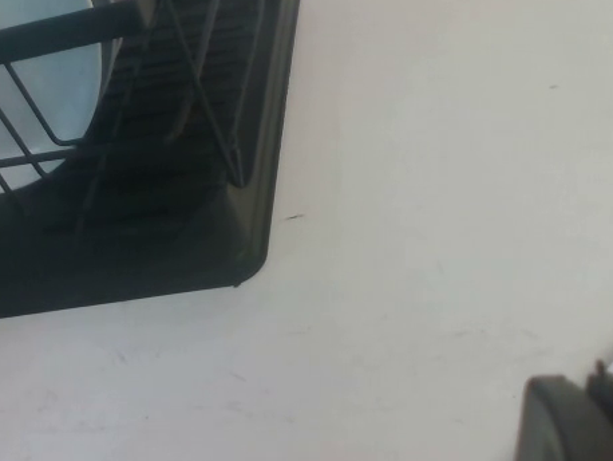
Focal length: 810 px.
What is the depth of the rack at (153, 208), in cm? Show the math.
Real size ≈ 12.6 cm
Opposite edges: (55, 17), (95, 304)
Size in pixels = √((95 − 55)² + (304 − 17)²) = 290 px
Depth = focal length × real size ÷ size in pixels = 810 × 12.6 ÷ 290 = 35.2 cm
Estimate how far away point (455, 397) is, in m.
0.282
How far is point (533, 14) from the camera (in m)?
0.451
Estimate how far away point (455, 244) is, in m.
0.340
